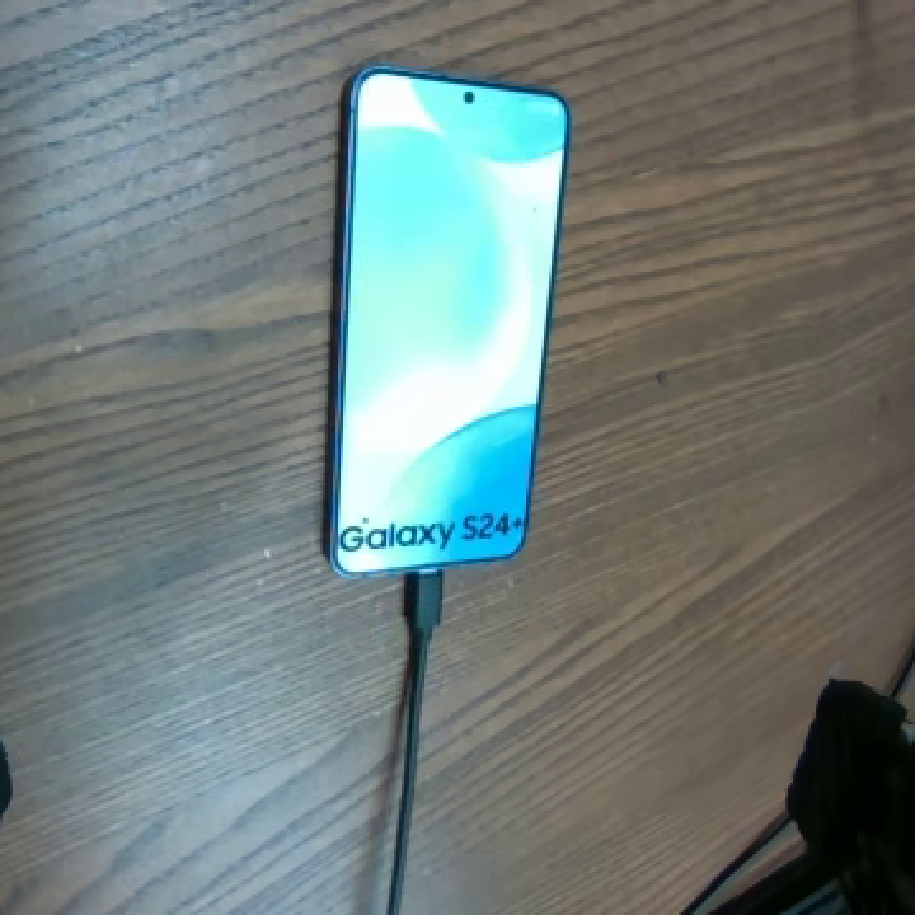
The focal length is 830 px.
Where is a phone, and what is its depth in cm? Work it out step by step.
Location: (456, 141)
Opposite edges: (437, 564), (459, 76)
Apparent size = √((459 − 437)² + (564 − 76)²) = 488 px
Physical size ≈ 15.6 cm
Depth = focal length × physical size / apparent size = 830 × 15.6 / 488 = 26.5 cm
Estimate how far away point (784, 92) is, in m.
0.304
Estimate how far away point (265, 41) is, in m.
0.229
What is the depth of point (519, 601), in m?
0.318
